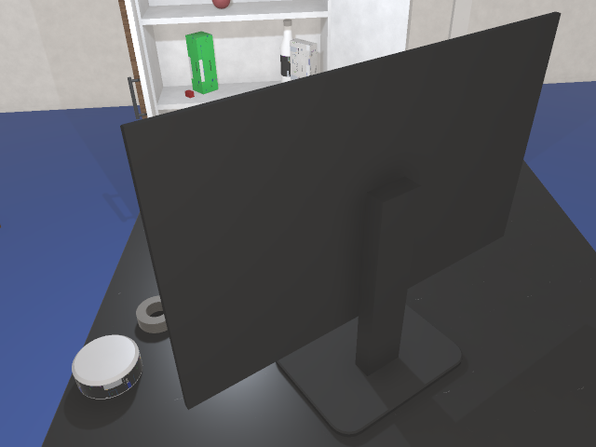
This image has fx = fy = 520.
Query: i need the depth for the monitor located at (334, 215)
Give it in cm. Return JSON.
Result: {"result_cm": 53.2}
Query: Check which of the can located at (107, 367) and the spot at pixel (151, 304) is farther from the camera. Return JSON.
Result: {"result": "spot at pixel (151, 304)"}
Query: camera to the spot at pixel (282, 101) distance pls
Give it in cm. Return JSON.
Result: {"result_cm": 42.7}
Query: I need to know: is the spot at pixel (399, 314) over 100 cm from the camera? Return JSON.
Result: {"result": false}
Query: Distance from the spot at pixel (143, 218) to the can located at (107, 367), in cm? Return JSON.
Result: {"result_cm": 34.9}
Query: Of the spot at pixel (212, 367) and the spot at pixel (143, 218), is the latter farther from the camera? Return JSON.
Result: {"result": false}
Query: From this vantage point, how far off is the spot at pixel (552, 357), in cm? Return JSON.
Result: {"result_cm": 71.3}
